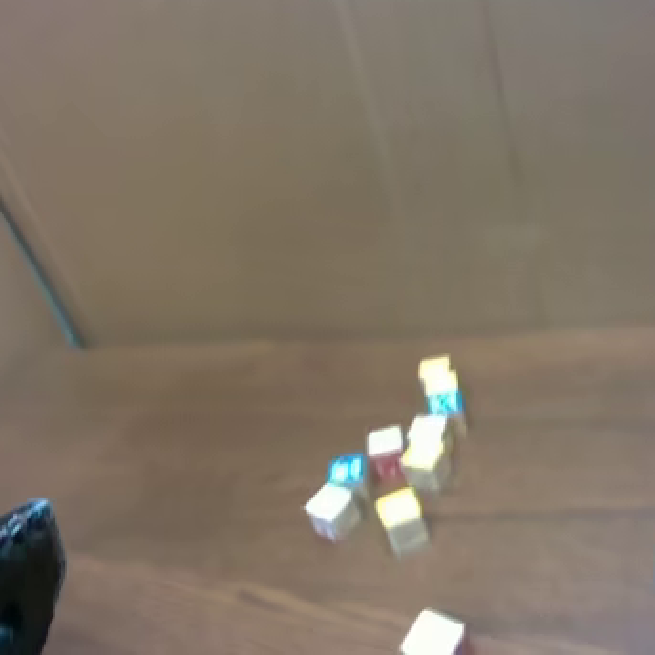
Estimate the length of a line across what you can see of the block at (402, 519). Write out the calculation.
Actual size ≈ 4.8 cm
Opposite edges: (392, 492), (415, 551)
Size in the image = √((415 − 392)² + (551 − 492)²) = 63 px
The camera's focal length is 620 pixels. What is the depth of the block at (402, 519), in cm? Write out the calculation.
Distance from the camera = focal length × actual size / size in the image = 620 × 4.8 / 63 = 47.2 cm
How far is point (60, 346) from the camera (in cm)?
110.7
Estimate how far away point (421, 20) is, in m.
0.587
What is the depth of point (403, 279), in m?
0.750
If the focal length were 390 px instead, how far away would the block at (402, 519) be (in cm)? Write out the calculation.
Distance from the camera = focal length × actual size / size in the image = 390 × 4.8 / 63 = 29.7 cm
